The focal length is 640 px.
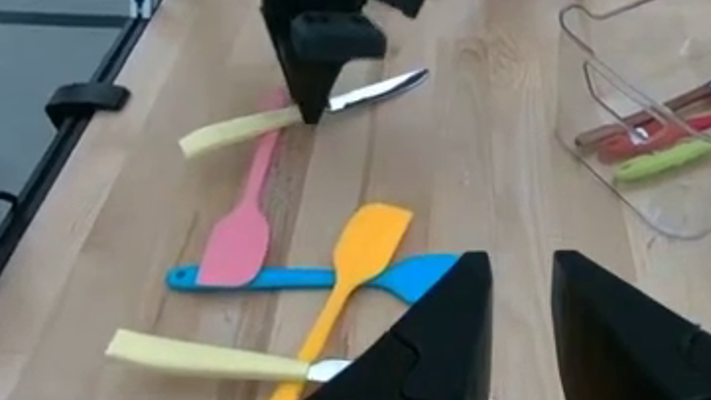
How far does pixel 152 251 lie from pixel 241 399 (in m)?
0.130

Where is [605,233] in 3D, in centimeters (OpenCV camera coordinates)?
(17.7, 2.4, 43.4)

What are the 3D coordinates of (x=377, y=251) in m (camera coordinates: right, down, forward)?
(0.016, 0.034, 0.429)

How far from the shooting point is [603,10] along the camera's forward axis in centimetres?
61.4

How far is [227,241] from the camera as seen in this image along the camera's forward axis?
0.444m

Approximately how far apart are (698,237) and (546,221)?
0.356 ft

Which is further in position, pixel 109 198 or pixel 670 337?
pixel 109 198

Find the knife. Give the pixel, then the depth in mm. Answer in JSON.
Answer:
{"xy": [247, 127], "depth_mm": 499}

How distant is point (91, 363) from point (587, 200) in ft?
1.119

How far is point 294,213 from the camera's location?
0.469 metres

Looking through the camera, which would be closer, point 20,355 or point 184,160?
point 20,355

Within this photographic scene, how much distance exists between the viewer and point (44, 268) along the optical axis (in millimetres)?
455

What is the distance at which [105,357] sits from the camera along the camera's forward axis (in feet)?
1.340

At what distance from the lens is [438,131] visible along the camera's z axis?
0.515 meters

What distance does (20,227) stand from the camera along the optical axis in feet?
1.573

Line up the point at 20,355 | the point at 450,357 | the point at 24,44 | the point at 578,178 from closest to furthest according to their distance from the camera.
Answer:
the point at 450,357 < the point at 20,355 < the point at 578,178 < the point at 24,44

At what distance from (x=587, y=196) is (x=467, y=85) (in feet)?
0.505

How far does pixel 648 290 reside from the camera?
0.402m
